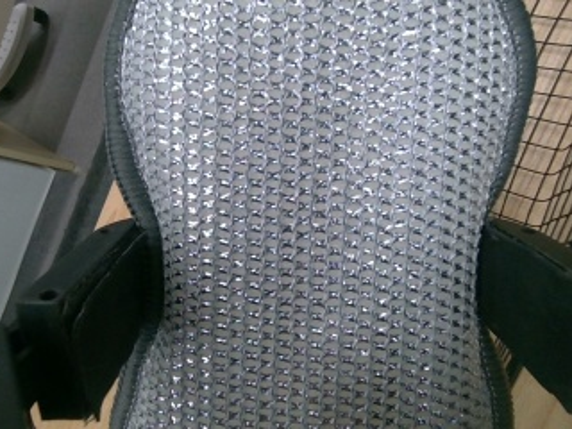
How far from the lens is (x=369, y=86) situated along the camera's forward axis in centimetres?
7.9

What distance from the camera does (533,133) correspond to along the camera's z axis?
203 millimetres

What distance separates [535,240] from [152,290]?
0.258ft

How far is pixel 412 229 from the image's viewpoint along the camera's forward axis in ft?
0.27

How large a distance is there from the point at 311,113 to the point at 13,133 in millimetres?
1584

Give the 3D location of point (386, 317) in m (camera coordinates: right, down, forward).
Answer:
(0.021, 0.022, 0.083)

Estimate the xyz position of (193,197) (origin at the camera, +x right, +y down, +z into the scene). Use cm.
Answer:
(-1.9, -0.3, 7.9)

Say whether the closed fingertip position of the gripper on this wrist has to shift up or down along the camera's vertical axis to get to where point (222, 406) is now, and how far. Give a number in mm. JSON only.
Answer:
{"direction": "down", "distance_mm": 34}

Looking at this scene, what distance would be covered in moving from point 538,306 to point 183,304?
0.226 ft

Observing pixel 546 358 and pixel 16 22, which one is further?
pixel 16 22

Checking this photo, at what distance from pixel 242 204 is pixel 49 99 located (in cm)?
153.3

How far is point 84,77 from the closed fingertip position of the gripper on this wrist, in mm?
1384

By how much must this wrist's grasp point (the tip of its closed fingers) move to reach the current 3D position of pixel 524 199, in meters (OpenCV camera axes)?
(0.117, -0.015, 0.088)

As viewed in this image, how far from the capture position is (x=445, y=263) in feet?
0.28

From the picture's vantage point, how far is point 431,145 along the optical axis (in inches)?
3.18

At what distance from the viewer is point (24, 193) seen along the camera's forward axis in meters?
1.12

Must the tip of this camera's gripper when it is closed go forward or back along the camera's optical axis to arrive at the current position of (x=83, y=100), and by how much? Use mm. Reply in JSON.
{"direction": "forward", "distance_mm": 1117}

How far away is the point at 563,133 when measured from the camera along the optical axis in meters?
0.20

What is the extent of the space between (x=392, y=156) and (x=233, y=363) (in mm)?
55

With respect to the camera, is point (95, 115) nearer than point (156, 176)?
No

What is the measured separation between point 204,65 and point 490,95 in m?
0.06

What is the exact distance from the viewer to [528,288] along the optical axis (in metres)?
0.07

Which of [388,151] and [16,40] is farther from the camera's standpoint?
[16,40]

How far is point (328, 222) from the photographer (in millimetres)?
81

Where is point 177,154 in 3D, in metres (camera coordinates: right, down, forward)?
(-0.022, -0.012, 0.078)
